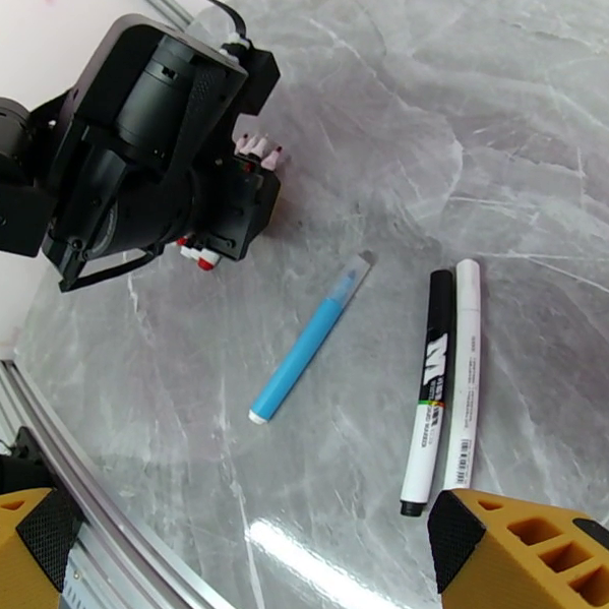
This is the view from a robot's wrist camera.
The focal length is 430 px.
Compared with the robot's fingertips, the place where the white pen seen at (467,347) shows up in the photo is higher.
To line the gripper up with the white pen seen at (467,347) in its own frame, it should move 12.1 cm to the right and 3.5 cm down.
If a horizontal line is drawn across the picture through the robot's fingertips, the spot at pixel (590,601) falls below it.
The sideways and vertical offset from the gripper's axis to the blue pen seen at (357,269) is 7.2 cm to the right and 2.4 cm down.
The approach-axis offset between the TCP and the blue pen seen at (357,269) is 20.8 cm.
